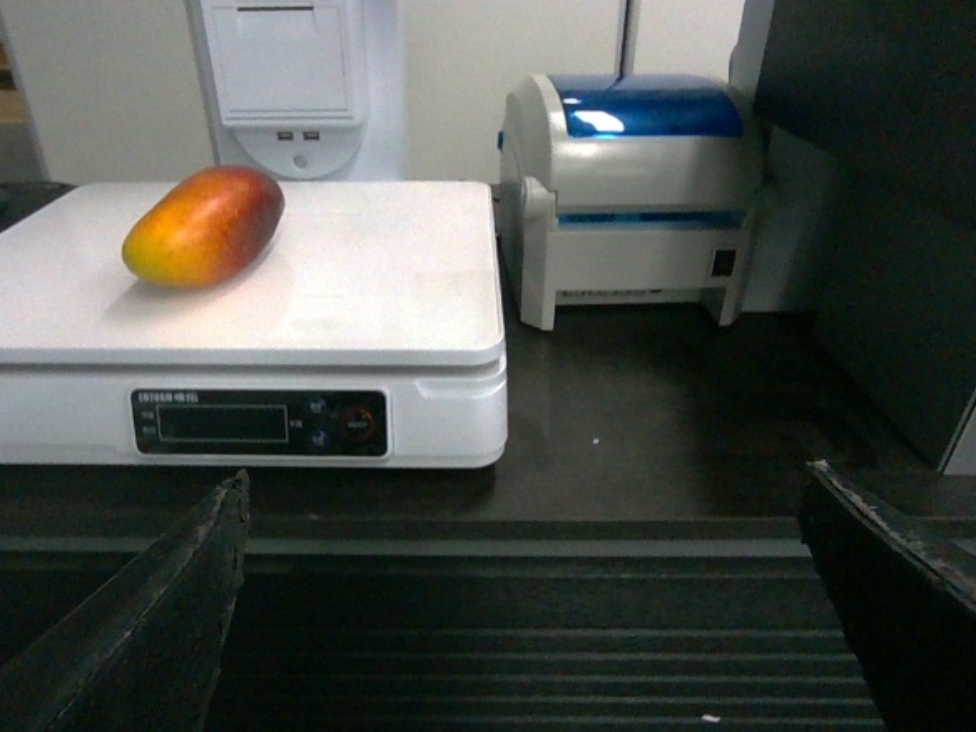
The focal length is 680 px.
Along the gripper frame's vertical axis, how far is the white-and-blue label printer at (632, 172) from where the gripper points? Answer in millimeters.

Down: 60 millimetres

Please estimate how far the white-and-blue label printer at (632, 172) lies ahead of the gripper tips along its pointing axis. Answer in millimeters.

Approx. 389 millimetres

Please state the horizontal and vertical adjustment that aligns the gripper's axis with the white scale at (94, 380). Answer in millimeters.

Left: 196 millimetres and down: 118 millimetres

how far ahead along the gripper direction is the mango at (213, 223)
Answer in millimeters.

Approx. 276 millimetres

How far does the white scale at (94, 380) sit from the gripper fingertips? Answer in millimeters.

Approx. 310 millimetres

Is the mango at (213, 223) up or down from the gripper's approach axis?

Down

